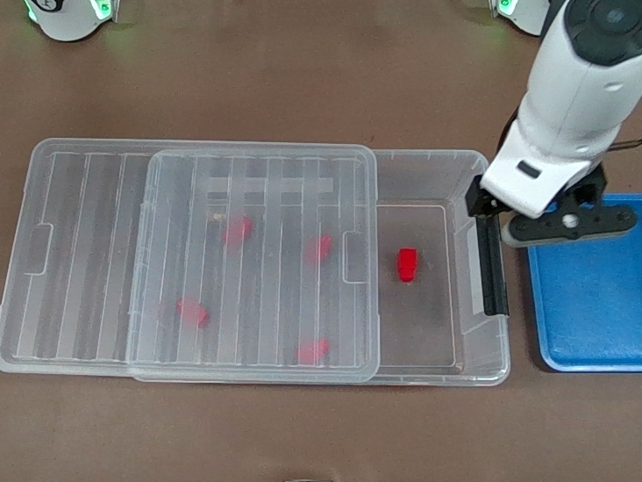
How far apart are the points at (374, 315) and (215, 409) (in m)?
0.35
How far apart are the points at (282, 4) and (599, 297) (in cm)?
90.5
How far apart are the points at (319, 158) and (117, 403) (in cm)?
56.1
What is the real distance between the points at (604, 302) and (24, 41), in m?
1.33
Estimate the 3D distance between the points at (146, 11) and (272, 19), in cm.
29.2
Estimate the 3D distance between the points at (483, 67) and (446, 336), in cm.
59.7
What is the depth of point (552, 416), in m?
1.01
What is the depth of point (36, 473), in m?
0.99
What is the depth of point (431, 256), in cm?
110.8
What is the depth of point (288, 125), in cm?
122.1
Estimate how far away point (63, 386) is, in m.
1.04
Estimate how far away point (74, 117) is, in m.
1.24
